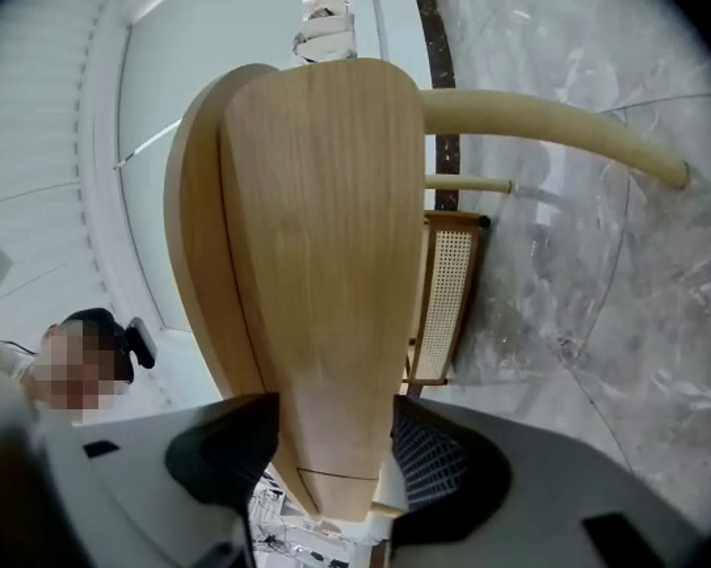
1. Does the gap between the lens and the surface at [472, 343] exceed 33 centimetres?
yes
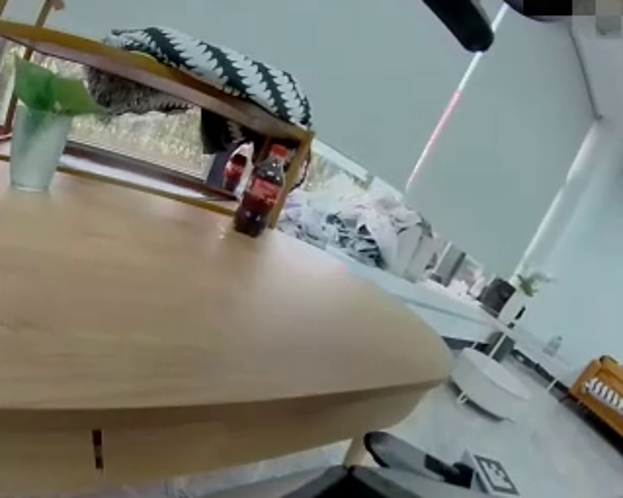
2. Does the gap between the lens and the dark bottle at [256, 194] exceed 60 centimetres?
no
